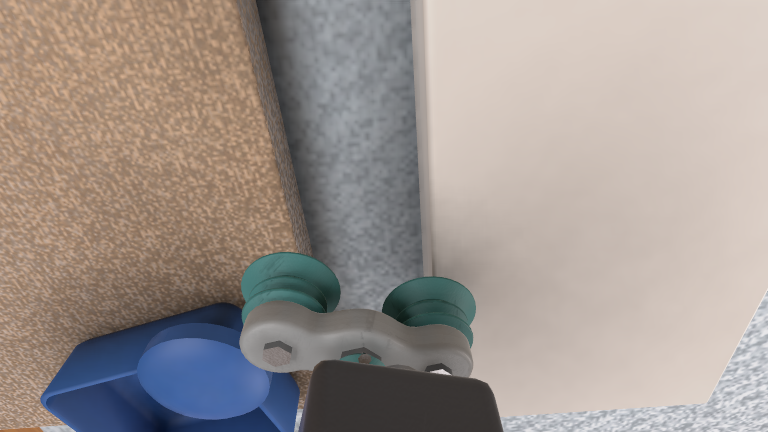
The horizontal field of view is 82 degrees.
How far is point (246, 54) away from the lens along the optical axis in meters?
0.159

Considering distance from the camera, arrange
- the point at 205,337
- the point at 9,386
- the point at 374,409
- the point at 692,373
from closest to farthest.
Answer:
the point at 374,409
the point at 205,337
the point at 692,373
the point at 9,386

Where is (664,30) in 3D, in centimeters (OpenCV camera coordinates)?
(8.0, -5.3, 12.6)

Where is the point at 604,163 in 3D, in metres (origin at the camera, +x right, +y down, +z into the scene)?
(0.074, -0.018, 0.149)

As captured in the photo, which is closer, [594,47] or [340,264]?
[594,47]

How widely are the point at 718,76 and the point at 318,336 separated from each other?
14.2cm

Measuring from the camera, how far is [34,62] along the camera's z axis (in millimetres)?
159

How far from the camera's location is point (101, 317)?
23.0 centimetres

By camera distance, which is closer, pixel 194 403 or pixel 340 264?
pixel 194 403

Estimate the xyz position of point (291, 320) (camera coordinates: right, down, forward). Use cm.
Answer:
(-2.6, 2.9, 12.4)

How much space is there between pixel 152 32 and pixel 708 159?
0.640 feet

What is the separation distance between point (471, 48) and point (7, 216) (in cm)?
20.8

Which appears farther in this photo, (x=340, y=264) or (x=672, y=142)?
(x=340, y=264)

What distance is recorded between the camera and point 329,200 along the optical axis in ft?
0.741

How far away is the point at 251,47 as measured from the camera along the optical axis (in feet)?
0.531

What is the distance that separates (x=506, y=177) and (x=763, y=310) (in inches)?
9.55

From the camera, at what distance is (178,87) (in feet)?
0.540

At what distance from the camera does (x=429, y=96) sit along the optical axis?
0.445 feet

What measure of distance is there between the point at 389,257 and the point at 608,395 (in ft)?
0.430

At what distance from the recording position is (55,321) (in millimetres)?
231

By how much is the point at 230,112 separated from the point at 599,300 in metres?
0.168

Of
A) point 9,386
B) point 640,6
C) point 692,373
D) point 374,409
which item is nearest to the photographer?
point 374,409

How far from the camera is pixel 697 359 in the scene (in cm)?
20.8
